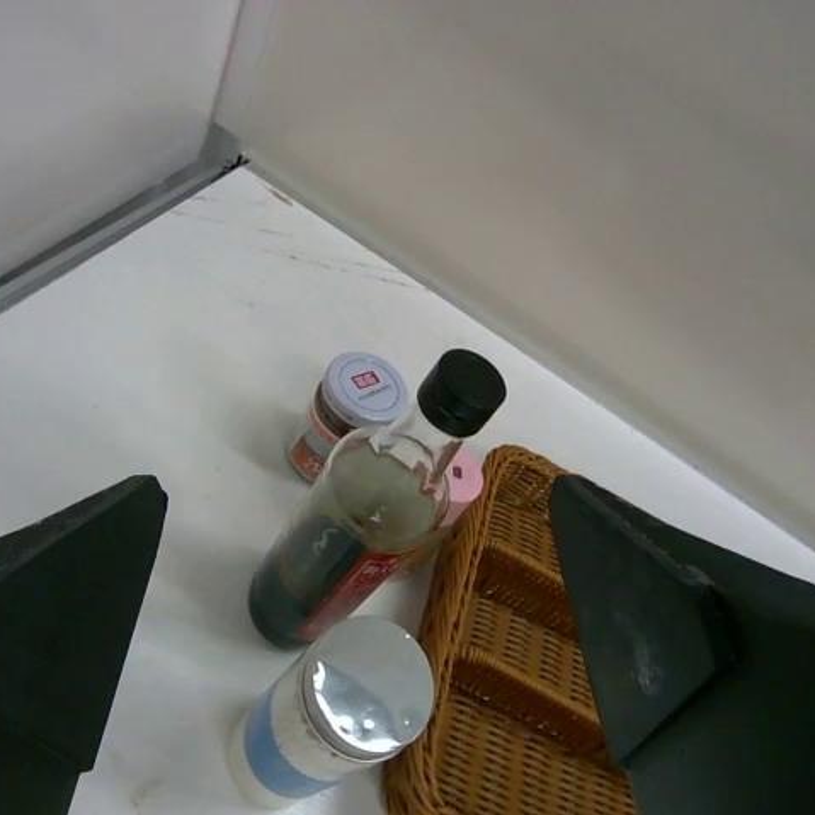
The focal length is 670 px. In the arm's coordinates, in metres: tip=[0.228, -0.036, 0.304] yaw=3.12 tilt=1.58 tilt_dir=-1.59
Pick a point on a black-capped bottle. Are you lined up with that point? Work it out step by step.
Black-capped bottle: at (380, 511)
Where the gripper would land if it went straight down: (135, 770)
Offset right in the picture ≈ 0.066 m
Offset up in the picture ≈ 0.083 m
Picture right, in the arm's axes = (cos(yaw), sin(yaw)) = (cos(3.12), sin(3.12)) = (-1.000, 0.022)
Picture up, in the arm's axes = (-sin(yaw), cos(yaw)) = (-0.022, -1.000)
Move = offset right * picture right + offset up * picture up = 0.066 * (-1.000, 0.022) + 0.083 * (-0.022, -1.000) = (-0.068, -0.082) m
Goal = tip + move = (0.228, -0.036) + (-0.068, -0.082) = (0.160, -0.118) m
Length of the move = sqrt((-0.068)^2 + (-0.082)^2) = 0.107 m
Lined up (within 0.02 m)? 0.107 >= 0.02, so no
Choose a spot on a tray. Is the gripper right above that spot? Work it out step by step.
Tray: at (524, 681)
Where the gripper would land if it went straight down: (135, 770)
Offset right in the picture ≈ 0.214 m
Offset up in the picture ≈ 0.058 m
Picture right, in the arm's axes = (cos(yaw), sin(yaw)) = (cos(3.12), sin(3.12)) = (-1.000, 0.022)
Picture up, in the arm's axes = (-sin(yaw), cos(yaw)) = (-0.022, -1.000)
Move = offset right * picture right + offset up * picture up = 0.214 * (-1.000, 0.022) + 0.058 * (-0.022, -1.000) = (-0.215, -0.053) m
Goal = tip + move = (0.228, -0.036) + (-0.215, -0.053) = (0.013, -0.089) m
Length of the move = sqrt((-0.215)^2 + (-0.053)^2) = 0.221 m
Lined up (within 0.02 m)? 0.221 >= 0.02, so no
